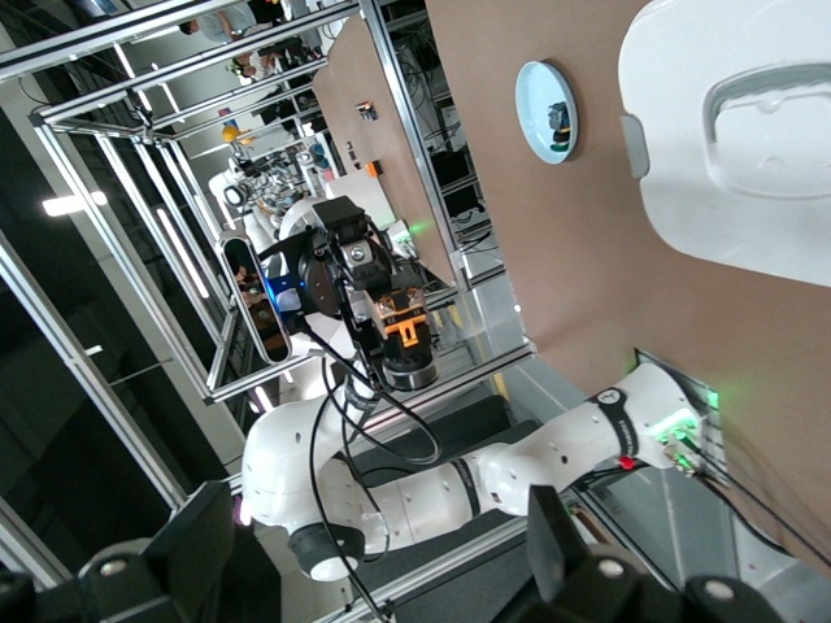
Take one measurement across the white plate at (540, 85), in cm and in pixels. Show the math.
Real size: about 18.0 cm
Opposite edges: (533, 63), (561, 161)
Size in the image = sqrt((561 - 533)^2 + (161 - 63)^2) = 102 px
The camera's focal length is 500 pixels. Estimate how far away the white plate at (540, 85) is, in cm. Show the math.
Distance = focal length * real size / size in the image = 500 * 18.0 / 102 = 88.2 cm
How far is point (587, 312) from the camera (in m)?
1.12
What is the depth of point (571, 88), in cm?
83.3
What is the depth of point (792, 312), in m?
0.60
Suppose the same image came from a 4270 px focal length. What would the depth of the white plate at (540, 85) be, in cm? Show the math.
Distance = focal length * real size / size in the image = 4270 * 18.0 / 102 = 753.5 cm
